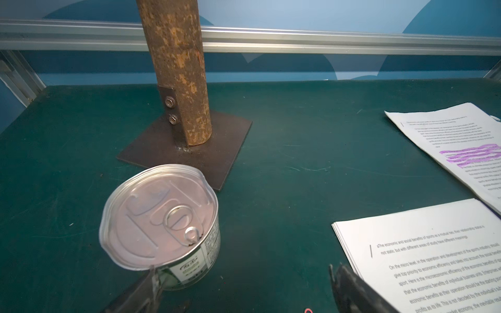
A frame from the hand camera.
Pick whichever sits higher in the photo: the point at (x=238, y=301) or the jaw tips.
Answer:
the jaw tips
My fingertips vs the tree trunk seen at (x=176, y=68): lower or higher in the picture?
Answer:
lower
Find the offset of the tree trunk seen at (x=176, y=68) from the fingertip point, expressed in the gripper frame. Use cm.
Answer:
7.0 cm left; 9.4 cm up; 13.4 cm forward
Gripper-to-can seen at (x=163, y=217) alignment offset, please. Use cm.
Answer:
5.6 cm left; 0.9 cm up
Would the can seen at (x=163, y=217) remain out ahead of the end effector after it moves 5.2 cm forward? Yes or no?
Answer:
no
